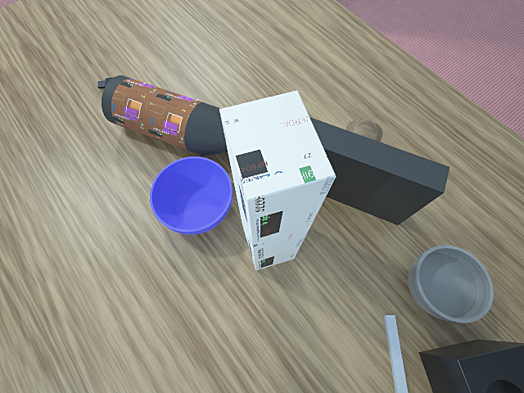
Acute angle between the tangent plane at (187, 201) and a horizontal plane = 0°
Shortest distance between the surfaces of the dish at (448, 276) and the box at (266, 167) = 0.132m
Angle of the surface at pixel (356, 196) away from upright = 0°
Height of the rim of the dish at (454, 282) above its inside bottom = 0.023m
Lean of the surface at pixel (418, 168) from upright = 90°
